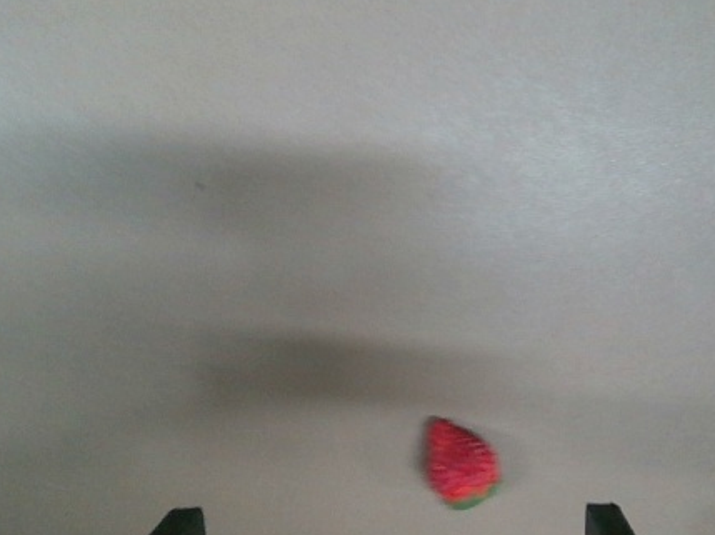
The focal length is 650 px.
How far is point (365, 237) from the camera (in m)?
0.274
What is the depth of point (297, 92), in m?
0.262
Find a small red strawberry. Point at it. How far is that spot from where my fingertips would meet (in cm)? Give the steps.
Where the fingertips would meet: at (396, 515), depth: about 16.4 cm
Small red strawberry: at (462, 469), depth: about 27.0 cm
Ahead = object depth - fingertip depth = 27.0 - 16.4 = 10.6 cm
Right of the fingertips: about 2.1 cm
Down from the fingertips: about 1.9 cm
Total distance = sqrt(ahead^2 + right^2 + down^2) = sqrt(10.6^2 + 2.1^2 + 1.9^2) = 11.0 cm
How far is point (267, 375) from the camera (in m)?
0.284
